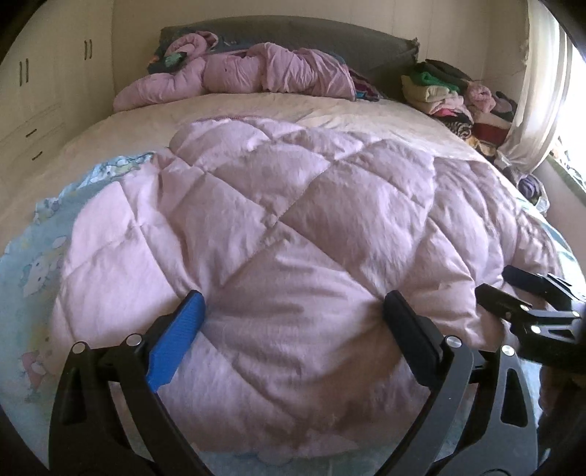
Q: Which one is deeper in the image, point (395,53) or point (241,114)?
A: point (395,53)
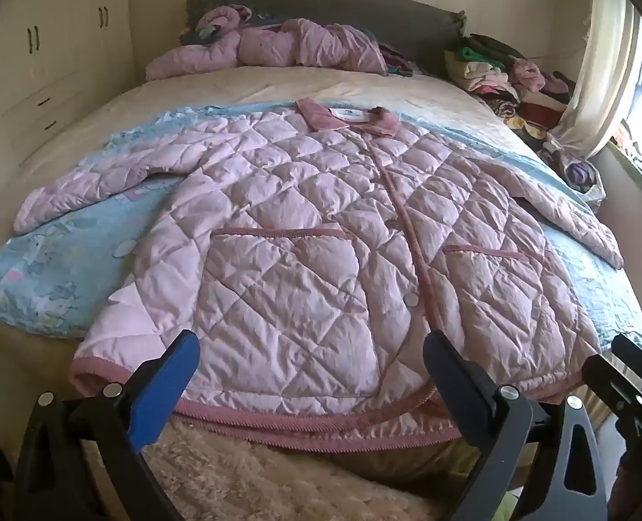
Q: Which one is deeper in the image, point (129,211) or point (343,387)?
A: point (129,211)
